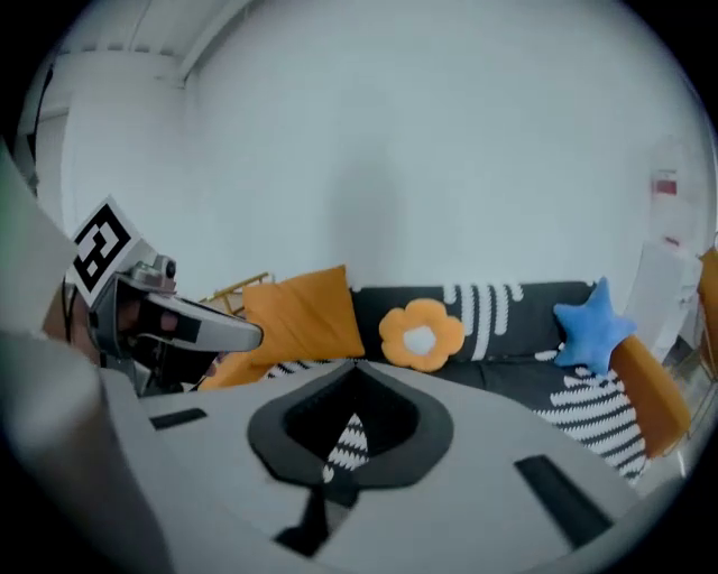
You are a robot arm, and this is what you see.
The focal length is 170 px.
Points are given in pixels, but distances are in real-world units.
Give an estimate of the distance between pixel (314, 230) and pixel (402, 156). Round it. Say it as you would aloud.
forty-two centimetres

Checking: how far is pixel (417, 155) from my camera right now? Round it. Say it as you would aloud.
forty-two centimetres

Is pixel (325, 359) in front of pixel (417, 198), as seen from the camera? Reply YES or NO.
NO

Measure the straight-line distance from pixel (467, 308) to pixel (417, 155). Round it. Say it as you would aloud.
fifty-three centimetres

Between pixel (402, 156) and pixel (467, 308), which is further from where the shot was taken?
pixel (467, 308)

Checking: how far is pixel (314, 230) from my camera right now? Round it. Say it as you would aloud.
sixty-six centimetres

Estimate the true distance between pixel (379, 215) and pixel (417, 198). Round it. Say it as you would aloud.
fourteen centimetres

